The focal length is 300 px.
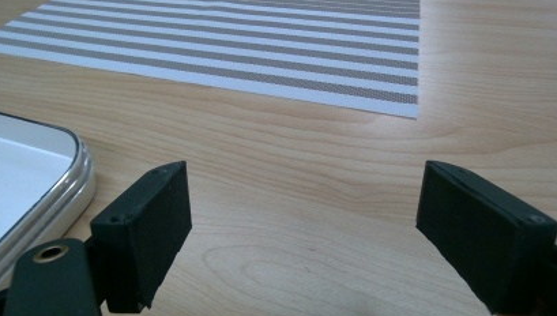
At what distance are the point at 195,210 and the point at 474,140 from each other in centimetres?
17.9

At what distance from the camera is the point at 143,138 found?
0.684 feet

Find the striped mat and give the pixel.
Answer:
(264, 51)

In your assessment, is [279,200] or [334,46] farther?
[334,46]

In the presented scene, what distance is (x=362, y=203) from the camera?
0.538 feet

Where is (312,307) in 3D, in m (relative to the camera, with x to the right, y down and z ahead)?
(0.015, 0.067, 0.132)

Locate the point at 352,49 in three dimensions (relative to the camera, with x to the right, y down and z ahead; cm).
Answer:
(6.6, -9.7, 26.4)

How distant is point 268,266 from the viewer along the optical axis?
14.5 cm

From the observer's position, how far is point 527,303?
0.063 meters

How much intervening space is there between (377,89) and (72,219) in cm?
21.8

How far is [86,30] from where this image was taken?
0.322m

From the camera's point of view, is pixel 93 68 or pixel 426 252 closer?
pixel 426 252

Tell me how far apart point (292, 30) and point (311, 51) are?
0.043m

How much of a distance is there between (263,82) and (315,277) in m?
0.158

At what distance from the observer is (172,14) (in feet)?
1.097

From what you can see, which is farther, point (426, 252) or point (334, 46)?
point (334, 46)

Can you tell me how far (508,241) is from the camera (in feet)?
0.202

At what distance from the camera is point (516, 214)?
0.061 meters
